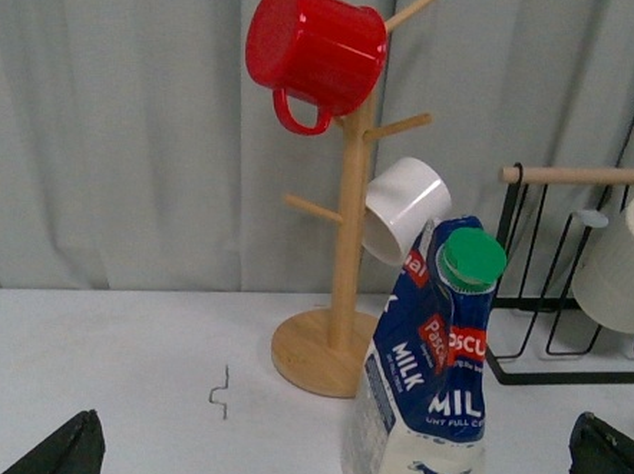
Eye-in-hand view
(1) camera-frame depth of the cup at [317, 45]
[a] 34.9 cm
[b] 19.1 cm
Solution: a
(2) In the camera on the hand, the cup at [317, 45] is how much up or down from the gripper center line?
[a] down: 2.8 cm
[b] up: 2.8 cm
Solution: b
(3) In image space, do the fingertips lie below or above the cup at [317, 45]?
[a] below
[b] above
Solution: a
